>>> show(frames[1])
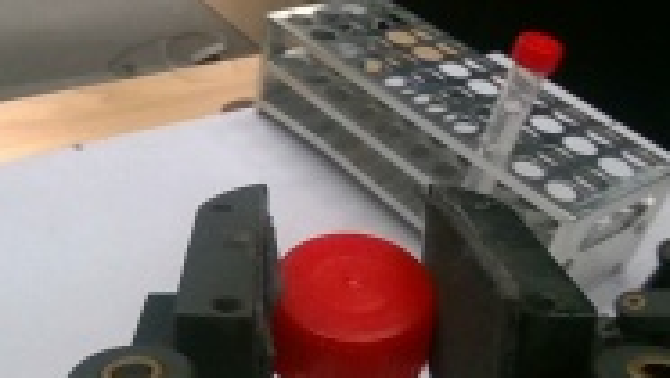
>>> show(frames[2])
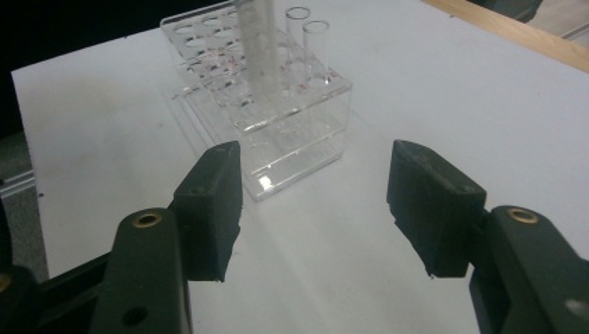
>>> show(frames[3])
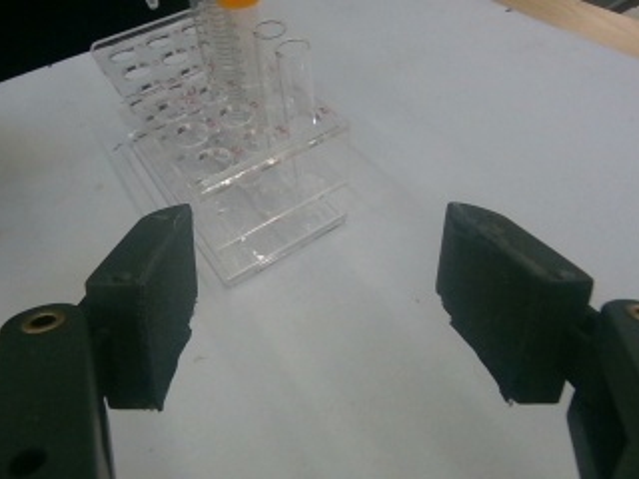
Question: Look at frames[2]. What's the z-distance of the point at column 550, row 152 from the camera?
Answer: Approximately 9.7 in.

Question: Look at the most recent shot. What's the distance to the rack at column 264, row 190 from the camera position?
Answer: I'd estimate 9.2 in.

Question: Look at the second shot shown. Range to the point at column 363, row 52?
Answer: Its depth is about 13.6 in.

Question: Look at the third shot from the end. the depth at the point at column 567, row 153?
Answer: It's about 17.0 in away.

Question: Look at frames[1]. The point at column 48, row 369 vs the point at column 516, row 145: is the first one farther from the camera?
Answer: No.

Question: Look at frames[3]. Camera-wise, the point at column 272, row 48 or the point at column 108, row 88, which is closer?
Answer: The point at column 272, row 48, I think.

